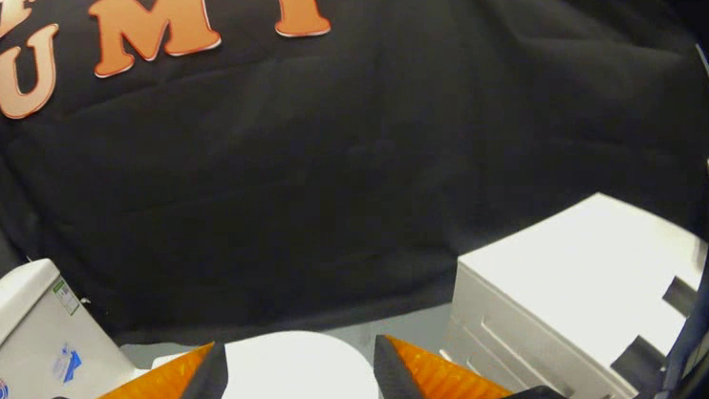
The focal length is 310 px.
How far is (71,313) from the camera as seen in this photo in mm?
362

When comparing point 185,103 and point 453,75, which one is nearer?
point 185,103

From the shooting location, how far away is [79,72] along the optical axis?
0.59 meters

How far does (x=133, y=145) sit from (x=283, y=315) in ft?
2.96

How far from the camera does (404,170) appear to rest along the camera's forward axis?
1072 mm

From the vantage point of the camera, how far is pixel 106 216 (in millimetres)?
778

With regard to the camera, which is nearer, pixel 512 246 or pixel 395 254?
pixel 512 246

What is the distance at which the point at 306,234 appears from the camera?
1.03 metres

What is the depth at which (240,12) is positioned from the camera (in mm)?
748

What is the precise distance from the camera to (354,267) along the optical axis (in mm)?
1142

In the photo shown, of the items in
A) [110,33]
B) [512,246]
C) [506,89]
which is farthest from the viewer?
[506,89]

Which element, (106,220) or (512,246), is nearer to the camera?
(512,246)

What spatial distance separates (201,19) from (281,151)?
0.55 metres

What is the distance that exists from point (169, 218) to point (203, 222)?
112 millimetres

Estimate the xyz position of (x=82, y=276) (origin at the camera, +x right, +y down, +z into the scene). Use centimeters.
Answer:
(-103.1, 32.5, 83.1)

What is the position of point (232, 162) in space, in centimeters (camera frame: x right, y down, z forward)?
(-35.4, -13.1, 86.8)

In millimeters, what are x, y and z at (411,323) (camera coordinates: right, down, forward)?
(252, 574, 1183)

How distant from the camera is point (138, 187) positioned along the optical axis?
0.79 metres

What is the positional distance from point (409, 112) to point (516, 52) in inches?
19.95

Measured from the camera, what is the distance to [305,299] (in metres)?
1.14

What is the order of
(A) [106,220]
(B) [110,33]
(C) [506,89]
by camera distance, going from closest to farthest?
(B) [110,33] < (A) [106,220] < (C) [506,89]

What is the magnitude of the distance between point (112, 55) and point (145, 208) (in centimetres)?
57.7

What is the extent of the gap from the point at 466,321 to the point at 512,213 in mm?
819
